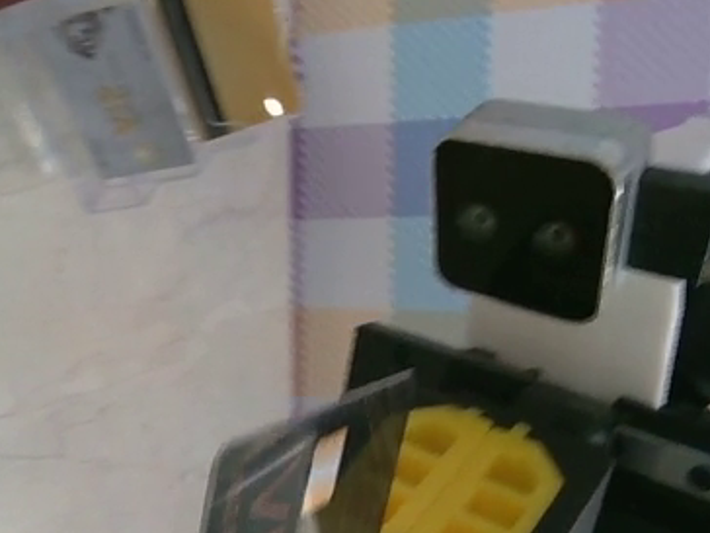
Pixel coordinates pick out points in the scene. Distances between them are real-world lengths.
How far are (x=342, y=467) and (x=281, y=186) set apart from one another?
0.57 metres

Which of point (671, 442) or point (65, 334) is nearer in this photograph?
point (671, 442)

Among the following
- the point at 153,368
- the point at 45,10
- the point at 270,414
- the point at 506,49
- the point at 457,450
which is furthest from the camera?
the point at 506,49

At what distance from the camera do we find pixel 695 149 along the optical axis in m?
0.18

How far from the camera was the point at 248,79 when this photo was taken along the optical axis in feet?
1.25

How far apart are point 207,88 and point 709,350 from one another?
0.836 ft

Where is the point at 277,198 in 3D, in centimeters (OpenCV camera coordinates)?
(-6.6, -5.7, 65.5)

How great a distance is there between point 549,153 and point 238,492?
0.11 meters

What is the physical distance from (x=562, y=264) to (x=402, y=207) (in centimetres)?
56.6

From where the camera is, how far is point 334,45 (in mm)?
755

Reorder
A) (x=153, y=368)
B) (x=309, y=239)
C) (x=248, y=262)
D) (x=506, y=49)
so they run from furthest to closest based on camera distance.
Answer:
(x=309, y=239)
(x=506, y=49)
(x=248, y=262)
(x=153, y=368)

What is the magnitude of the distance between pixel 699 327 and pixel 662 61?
50.8 centimetres

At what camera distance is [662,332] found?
0.610ft

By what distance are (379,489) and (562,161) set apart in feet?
0.27

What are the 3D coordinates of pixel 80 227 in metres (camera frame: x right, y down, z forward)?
(-0.140, -0.020, 0.381)

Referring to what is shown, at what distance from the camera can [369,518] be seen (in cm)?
12.5

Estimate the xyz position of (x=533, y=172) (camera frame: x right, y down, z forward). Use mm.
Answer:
(38, -20, 173)

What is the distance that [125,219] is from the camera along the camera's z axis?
0.42m

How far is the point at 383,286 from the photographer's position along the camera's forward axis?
751mm

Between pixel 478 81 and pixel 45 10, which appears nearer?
pixel 45 10

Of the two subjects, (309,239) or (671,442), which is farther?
(309,239)

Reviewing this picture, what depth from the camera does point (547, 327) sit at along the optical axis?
20.1 centimetres

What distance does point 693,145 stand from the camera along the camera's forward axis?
0.591ft
